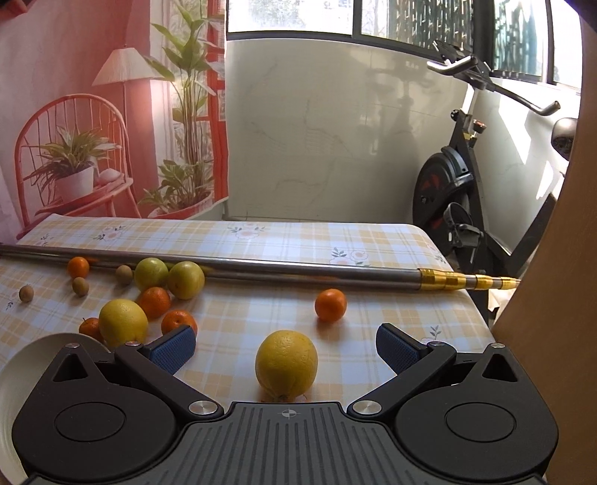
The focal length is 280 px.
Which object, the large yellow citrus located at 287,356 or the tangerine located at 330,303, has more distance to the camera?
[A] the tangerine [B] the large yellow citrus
[A]
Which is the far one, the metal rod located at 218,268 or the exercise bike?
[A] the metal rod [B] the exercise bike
[B]
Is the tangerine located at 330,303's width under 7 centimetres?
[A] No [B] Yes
[B]
